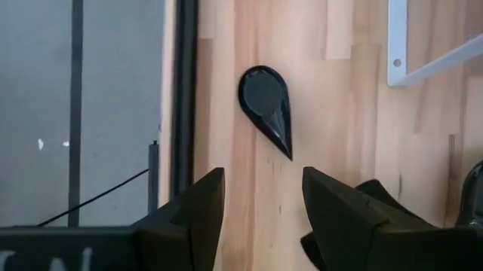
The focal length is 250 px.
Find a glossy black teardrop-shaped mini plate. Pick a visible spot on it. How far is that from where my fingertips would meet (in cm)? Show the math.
Where the fingertips would meet: at (266, 180), depth ≈ 11.0 cm
Glossy black teardrop-shaped mini plate: at (262, 86), depth ≈ 23.8 cm
Ahead = object depth − fingertip depth = 23.8 − 11.0 = 12.8 cm
Right of the fingertips ≈ 0.8 cm
Down from the fingertips ≈ -6.9 cm
Distance = √(ahead² + right² + down²) = √(12.8² + 0.8² + (-6.9)²) = 14.6 cm
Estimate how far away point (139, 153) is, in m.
1.241
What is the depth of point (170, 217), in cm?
6.3
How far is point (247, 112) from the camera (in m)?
0.237
